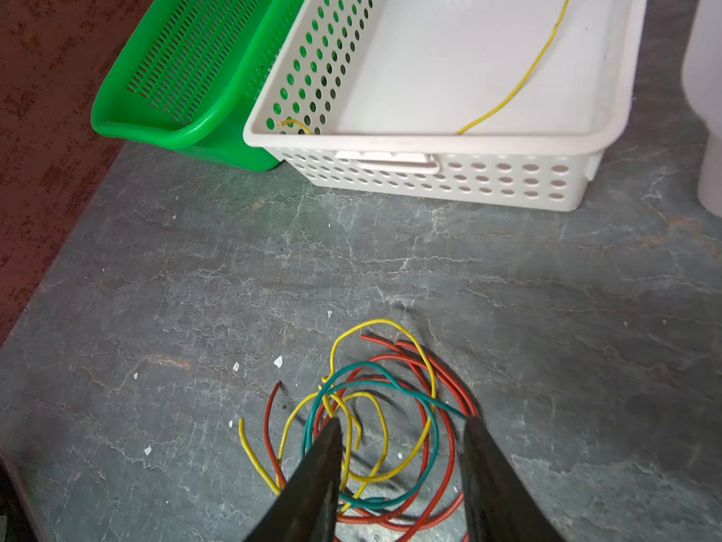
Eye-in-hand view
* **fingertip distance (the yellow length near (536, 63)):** 28.3 cm
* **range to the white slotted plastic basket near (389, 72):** 31.8 cm
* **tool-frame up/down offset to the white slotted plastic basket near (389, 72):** up: 11.4 cm
